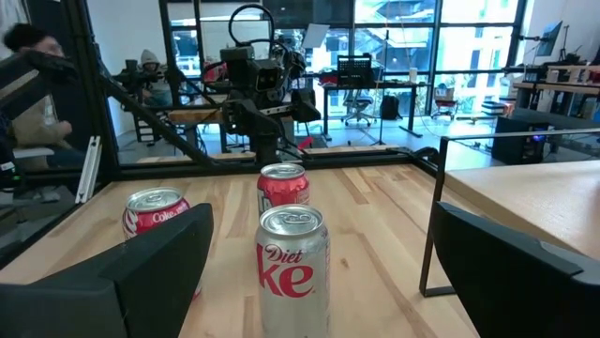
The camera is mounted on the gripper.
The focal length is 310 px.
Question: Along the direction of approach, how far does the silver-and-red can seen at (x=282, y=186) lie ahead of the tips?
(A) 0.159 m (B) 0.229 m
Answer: (B)

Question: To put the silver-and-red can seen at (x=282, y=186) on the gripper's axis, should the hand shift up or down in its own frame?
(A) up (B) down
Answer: (B)

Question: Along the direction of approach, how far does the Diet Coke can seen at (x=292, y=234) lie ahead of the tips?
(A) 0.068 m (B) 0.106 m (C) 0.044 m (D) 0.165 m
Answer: (B)

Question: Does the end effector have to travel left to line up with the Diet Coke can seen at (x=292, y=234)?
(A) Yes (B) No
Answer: (A)

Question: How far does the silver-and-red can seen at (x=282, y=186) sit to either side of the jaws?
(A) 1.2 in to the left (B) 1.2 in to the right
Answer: (A)

